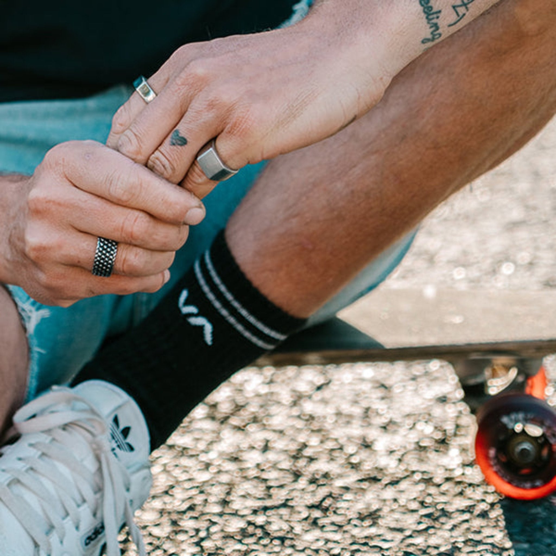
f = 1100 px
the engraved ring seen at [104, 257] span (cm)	2.3
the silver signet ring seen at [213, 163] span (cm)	2.3
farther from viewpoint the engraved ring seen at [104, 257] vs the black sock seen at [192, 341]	black sock
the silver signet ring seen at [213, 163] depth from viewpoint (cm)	65.1
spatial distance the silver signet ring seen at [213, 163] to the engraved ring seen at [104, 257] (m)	0.090
